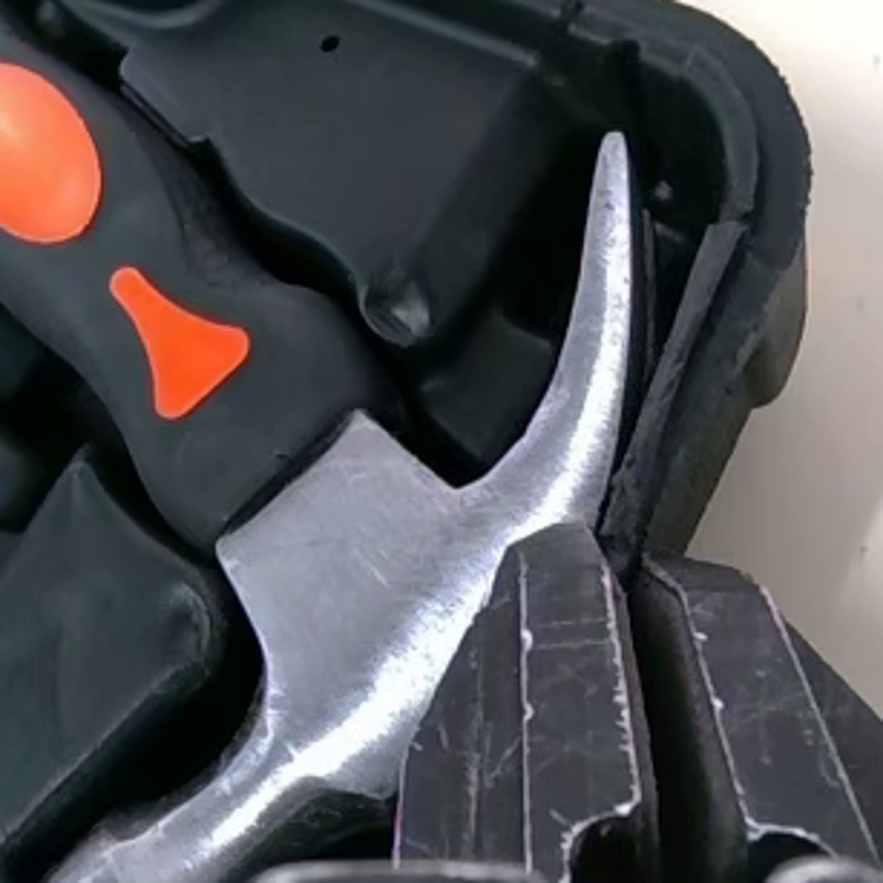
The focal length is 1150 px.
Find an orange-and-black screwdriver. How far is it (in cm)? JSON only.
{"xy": [225, 372], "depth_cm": 10.6}
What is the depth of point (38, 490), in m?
0.118
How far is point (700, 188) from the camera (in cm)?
10.7
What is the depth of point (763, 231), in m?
0.097
